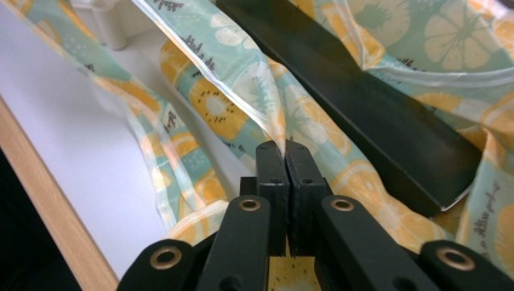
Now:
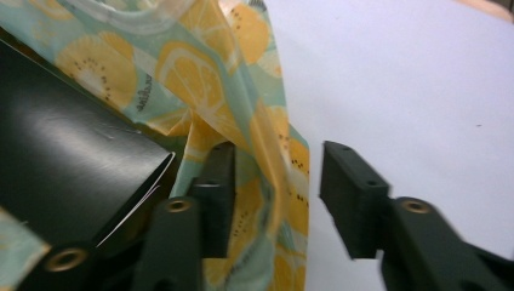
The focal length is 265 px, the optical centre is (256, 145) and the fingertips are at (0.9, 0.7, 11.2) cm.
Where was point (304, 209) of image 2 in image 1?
out of view
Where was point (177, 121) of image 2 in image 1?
[465, 128]
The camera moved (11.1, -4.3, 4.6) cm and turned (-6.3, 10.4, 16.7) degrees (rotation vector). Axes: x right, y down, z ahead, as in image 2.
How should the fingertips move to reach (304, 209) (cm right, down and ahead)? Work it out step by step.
Match in image 1: out of view, so can't triangulate
Depth ≈ 11.9 cm
Right of the camera = (x - centre x) × depth / focal length = (304 - 256) × 11.9 / 265 = 2.2 cm
Down from the camera = (y - centre y) × depth / focal length = (209 - 145) × 11.9 / 265 = 2.9 cm
Offset = (right, down, depth) - fingertips = (2.2, 2.9, 11.9) - (0.9, 0.7, 11.2) = (1.3, 2.2, 0.7) cm
Between the fingers? no
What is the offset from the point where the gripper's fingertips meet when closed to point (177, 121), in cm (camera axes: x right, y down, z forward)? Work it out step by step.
Match in image 1: (465, 128)
Lens distortion: small
Without the rotation = (465, 128) rotated by (6.3, -10.4, -16.7) degrees = (384, 54)
Parallax in x = 384 - 177 = 207 px
Pixels from centre = 384 - 256 = 128 px
Depth = (focal length × move right - pixels from centre × move ahead) / parallax = (265 × 11.1 - 128 × 4.6) / 207 = (2941.5 - 588.8) / 207 = 2352.7 / 207 = 11.4 cm
Right of the camera = (x - centre x) × depth / focal length = (177 - 256) × 11.4 / 265 = -3.4 cm
Down from the camera = (y - centre y) × depth / focal length = (121 - 145) × 11.4 / 265 = -1.0 cm
Offset = (right, down, depth) - fingertips = (-3.4, -1.0, 11.4) - (0.9, 0.7, 11.2) = (-4.3, -1.7, 0.2) cm
Between the fingers? maybe
